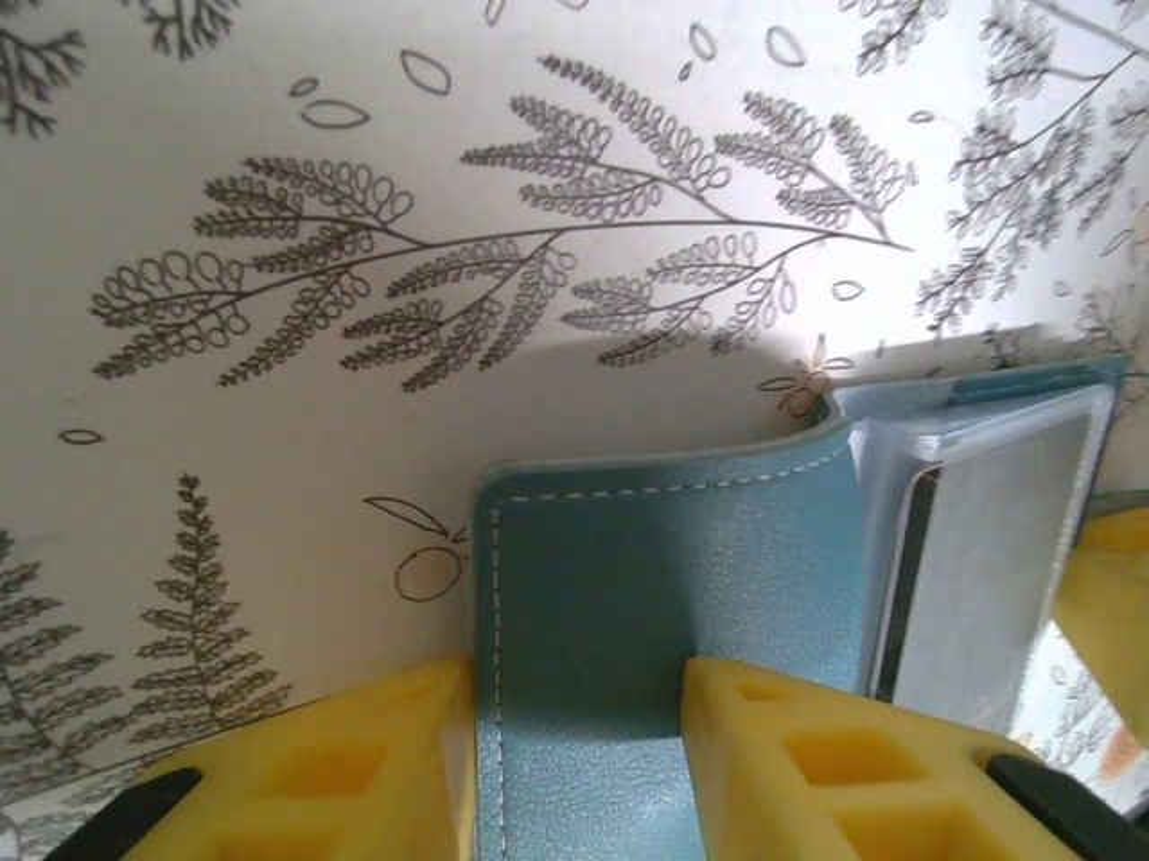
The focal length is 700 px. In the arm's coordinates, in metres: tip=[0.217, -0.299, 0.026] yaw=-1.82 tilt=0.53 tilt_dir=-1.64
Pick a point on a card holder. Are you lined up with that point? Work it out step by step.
Card holder: at (623, 565)
Spot straight below the gripper: (594, 687)
Error right in the picture ≈ 0.005 m
Error up in the picture ≈ 0.017 m
Picture right, in the arm's axes = (cos(yaw), sin(yaw)) = (cos(-1.82), sin(-1.82)) = (-0.247, -0.969)
Picture up, in the arm's axes = (-sin(yaw), cos(yaw)) = (0.969, -0.247)
Move = error right × picture right + error up × picture up = 0.005 × (-0.247, -0.969) + 0.017 × (0.969, -0.247) = (0.015, -0.009) m
New position = tip + move = (0.217, -0.299) + (0.015, -0.009) = (0.232, -0.308) m
Length of the move = √(0.015² + (-0.009)²) = 0.017 m
Lined up (within 0.02 m)? 0.017 < 0.02, so yes
